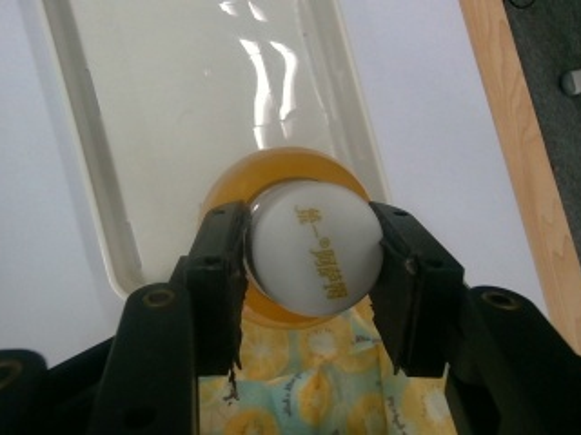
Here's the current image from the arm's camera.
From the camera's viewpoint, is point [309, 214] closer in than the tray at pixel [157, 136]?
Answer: yep
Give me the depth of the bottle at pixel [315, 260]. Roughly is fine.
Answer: Estimated at 4 inches.
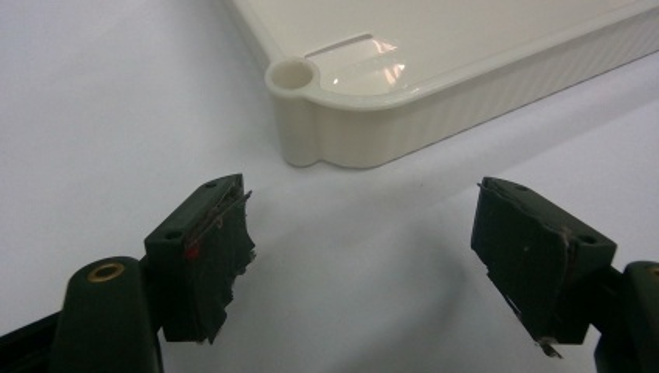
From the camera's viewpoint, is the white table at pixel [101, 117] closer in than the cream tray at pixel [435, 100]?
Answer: nope
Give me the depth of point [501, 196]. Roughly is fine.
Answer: Estimated at 3 inches.
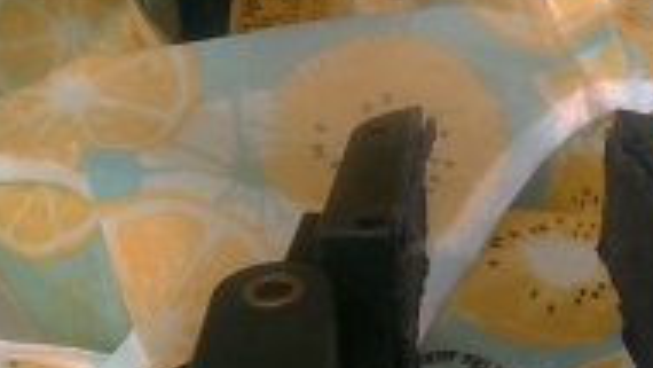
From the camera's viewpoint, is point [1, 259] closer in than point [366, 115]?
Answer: nope
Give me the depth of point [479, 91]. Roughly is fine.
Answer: Estimated at 6 inches.
